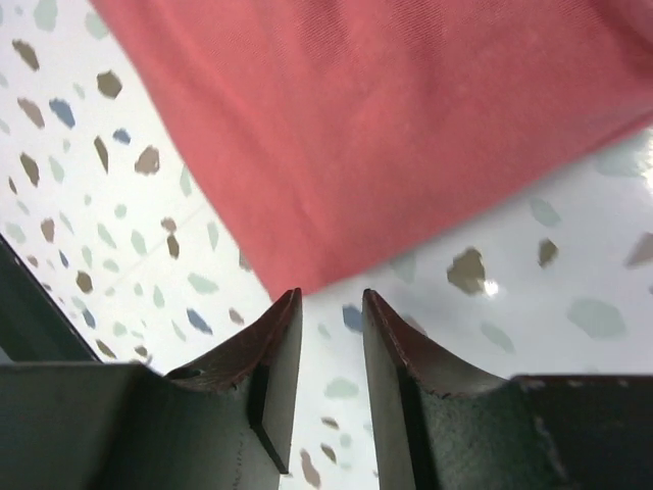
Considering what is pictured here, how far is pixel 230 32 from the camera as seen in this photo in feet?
0.467

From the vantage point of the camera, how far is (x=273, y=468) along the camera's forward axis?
9.0 cm

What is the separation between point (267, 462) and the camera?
0.268 ft

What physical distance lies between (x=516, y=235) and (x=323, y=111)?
0.081m

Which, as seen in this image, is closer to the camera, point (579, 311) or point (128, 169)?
point (579, 311)

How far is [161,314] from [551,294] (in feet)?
0.698

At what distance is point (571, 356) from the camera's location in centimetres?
15.1

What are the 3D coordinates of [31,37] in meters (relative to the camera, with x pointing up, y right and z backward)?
(0.108, -0.153, -0.200)

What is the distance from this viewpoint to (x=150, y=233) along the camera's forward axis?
0.221 meters

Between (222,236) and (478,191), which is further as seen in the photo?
(222,236)

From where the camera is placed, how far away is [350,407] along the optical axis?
0.211 meters

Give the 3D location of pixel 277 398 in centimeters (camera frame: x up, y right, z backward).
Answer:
(-3.4, -1.3, -9.2)

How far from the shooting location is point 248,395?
0.063m

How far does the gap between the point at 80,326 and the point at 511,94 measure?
1.030 ft

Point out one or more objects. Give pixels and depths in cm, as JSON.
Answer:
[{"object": "pink t-shirt", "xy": [388, 124], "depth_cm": 13.4}]

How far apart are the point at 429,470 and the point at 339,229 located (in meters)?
0.104

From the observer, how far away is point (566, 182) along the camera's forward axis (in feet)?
0.424

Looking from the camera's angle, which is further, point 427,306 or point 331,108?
point 427,306
